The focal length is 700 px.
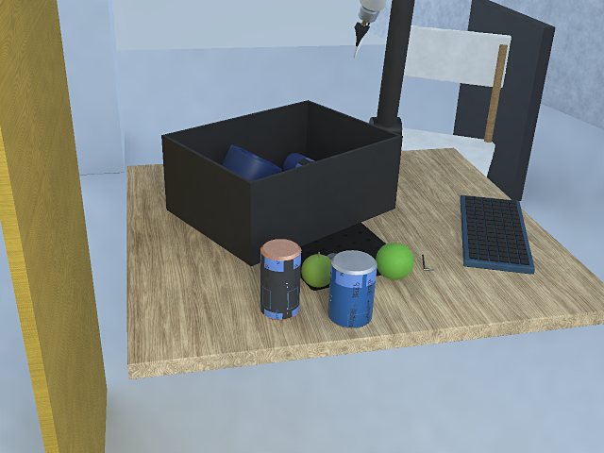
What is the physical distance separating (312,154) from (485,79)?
3.598ft

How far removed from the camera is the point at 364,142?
154.0cm

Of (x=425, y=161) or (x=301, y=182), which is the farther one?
(x=425, y=161)

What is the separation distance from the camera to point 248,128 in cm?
155.7

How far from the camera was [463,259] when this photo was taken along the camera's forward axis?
4.374 feet

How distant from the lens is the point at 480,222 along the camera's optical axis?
1.454 metres

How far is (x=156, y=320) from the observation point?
1.141 metres

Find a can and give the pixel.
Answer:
(352, 289)

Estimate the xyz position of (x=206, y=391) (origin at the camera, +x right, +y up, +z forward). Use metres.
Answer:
(-0.278, -0.478, 2.017)

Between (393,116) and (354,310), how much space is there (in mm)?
665

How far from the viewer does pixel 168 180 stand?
1452 millimetres

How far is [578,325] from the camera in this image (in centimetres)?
120.7

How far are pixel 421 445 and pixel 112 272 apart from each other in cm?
131.4

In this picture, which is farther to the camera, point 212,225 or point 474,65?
point 474,65

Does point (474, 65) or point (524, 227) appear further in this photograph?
point (474, 65)

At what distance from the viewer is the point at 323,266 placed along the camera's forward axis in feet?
3.981

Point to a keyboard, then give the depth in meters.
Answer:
[494, 235], 1.404 meters

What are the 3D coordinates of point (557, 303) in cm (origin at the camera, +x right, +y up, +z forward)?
(44.9, -13.5, 122.3)

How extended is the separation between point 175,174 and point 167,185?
50 mm
